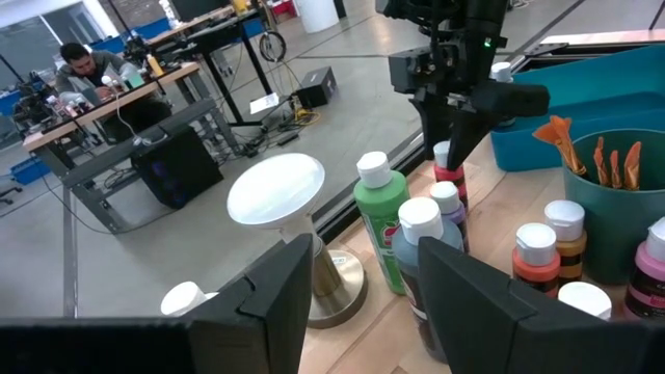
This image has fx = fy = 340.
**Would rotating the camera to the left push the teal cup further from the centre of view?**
yes

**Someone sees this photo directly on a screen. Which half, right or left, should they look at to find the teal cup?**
right

